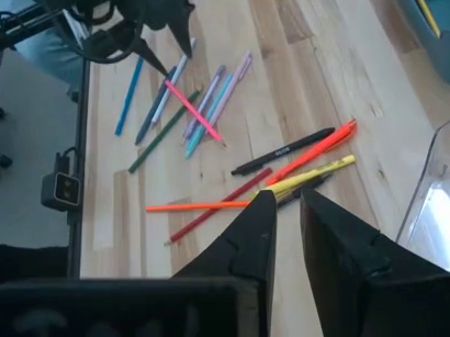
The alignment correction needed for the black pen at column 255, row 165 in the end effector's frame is 0.008 m left and 0.135 m down.
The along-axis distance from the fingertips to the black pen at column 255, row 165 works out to 0.328 m.
